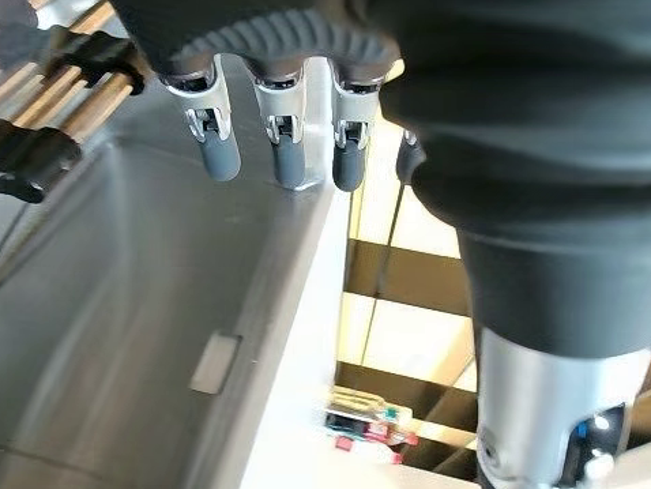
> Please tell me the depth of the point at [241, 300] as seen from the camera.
0.371 m
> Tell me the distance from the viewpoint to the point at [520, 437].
0.080 m
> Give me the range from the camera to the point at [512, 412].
0.079 m
